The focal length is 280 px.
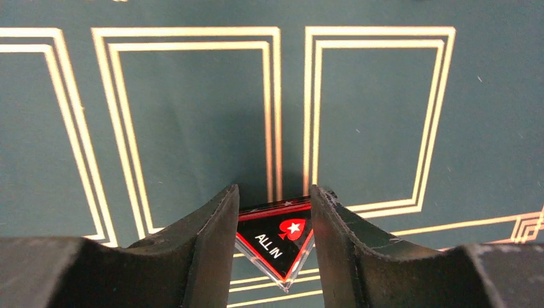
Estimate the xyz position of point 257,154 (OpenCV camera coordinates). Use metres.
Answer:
(-0.010, -0.002, 0.147)

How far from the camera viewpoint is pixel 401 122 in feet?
0.51

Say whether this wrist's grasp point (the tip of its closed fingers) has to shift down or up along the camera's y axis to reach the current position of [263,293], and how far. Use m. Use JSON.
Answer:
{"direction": "down", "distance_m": 0.062}

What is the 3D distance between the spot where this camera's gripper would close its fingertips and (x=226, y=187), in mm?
27

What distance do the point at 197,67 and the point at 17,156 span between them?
0.302 feet

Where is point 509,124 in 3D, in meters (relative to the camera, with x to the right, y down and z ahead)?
(0.143, -0.020, 0.169)

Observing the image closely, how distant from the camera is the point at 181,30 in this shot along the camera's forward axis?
0.396 feet

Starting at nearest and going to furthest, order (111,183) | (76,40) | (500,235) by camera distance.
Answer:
(76,40) → (111,183) → (500,235)

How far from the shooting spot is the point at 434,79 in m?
0.15

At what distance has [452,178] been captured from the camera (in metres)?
0.17

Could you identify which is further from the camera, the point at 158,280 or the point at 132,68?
the point at 132,68

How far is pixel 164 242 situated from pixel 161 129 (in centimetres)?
7.3

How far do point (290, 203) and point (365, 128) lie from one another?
0.06m

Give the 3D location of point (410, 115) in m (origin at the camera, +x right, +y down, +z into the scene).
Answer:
(0.074, -0.024, 0.155)

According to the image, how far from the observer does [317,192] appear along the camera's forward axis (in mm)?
133

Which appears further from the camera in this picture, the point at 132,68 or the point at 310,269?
the point at 310,269

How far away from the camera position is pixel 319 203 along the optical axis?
12.3 cm

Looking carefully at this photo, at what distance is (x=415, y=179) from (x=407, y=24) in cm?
8.8

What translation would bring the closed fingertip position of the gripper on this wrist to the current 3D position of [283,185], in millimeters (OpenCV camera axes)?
(5, -11, 8)

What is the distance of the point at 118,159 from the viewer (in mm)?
135

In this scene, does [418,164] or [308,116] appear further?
[418,164]

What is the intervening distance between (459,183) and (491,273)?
17.3cm

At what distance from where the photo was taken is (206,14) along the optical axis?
120mm

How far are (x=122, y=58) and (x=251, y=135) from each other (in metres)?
0.07

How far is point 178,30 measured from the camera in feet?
0.40

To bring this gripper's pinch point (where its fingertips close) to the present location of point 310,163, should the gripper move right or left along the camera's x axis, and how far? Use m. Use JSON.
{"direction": "right", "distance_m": 0.020}

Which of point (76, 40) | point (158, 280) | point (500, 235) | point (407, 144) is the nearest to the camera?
point (158, 280)
